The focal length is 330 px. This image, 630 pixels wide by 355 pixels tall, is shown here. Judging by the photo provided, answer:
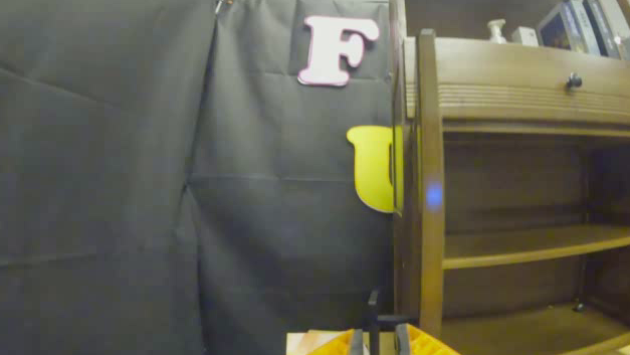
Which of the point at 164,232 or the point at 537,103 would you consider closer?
the point at 537,103

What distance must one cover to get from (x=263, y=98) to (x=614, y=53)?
43.79 inches

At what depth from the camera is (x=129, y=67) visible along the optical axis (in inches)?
29.39

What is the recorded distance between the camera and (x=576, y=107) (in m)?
0.41

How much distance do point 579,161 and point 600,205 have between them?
6.84 inches

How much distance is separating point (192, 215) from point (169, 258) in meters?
0.22

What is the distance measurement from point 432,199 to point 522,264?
0.65m

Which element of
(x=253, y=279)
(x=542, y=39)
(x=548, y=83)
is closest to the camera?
(x=548, y=83)

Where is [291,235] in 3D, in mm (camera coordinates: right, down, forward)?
(-78, 212, 1021)

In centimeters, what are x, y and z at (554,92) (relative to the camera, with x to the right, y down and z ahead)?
(40.1, -16.9, 41.9)

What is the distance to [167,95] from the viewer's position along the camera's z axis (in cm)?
90.1

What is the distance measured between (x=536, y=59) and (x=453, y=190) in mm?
446

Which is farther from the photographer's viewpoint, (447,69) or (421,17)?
(421,17)

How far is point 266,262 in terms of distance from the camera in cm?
101.6

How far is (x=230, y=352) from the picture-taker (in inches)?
38.39

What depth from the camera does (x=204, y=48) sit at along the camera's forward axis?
3.581 feet

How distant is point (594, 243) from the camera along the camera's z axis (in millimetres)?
394

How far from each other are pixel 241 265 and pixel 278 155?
1.430 ft

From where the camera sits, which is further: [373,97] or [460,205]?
[373,97]

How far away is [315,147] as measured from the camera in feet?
3.46

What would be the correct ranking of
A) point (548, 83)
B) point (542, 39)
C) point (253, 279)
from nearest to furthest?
point (548, 83) < point (542, 39) < point (253, 279)

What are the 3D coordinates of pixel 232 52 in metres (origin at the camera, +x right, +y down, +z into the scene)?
(-0.337, -0.536, 1.134)

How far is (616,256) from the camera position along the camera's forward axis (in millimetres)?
541
